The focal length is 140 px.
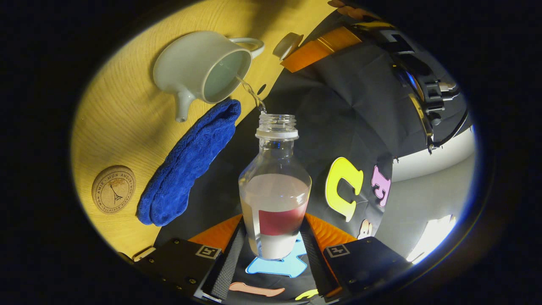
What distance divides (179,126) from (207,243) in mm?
185

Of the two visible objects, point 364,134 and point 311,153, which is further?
point 364,134

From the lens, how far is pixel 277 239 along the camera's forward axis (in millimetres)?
92

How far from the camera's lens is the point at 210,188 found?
0.403m

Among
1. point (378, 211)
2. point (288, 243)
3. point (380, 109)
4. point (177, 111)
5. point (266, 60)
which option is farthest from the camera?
point (378, 211)

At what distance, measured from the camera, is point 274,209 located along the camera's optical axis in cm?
7.9

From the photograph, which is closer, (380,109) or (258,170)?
(258,170)

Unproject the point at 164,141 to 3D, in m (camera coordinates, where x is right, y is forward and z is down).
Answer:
(-0.158, 0.151, -0.024)

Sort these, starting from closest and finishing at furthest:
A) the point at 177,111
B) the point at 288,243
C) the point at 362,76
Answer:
the point at 177,111
the point at 288,243
the point at 362,76

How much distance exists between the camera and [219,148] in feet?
1.115

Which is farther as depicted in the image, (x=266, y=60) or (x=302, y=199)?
(x=266, y=60)

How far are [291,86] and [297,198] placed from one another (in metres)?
0.557

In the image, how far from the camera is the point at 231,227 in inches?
3.84

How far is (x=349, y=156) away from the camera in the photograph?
604 millimetres

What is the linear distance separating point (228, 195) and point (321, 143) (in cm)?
42.5

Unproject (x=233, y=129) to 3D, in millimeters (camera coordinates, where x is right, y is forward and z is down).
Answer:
(-100, 339, -80)

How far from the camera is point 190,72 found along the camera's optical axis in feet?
0.204

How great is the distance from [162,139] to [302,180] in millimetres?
190

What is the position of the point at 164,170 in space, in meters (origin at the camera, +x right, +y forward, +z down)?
(-0.173, 0.167, 0.026)

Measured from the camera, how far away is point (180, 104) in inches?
3.06

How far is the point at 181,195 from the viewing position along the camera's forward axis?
24.5 cm

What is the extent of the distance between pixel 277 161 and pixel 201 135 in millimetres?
190

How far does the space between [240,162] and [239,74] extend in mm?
387
